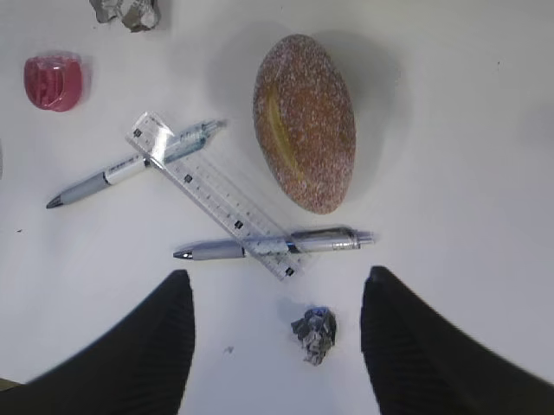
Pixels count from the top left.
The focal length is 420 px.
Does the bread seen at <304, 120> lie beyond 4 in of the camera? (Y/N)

Y

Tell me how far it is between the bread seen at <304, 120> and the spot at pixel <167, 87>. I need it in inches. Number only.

5.0

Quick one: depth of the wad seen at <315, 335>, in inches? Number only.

11.5

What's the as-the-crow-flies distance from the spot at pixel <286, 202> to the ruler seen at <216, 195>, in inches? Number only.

2.0

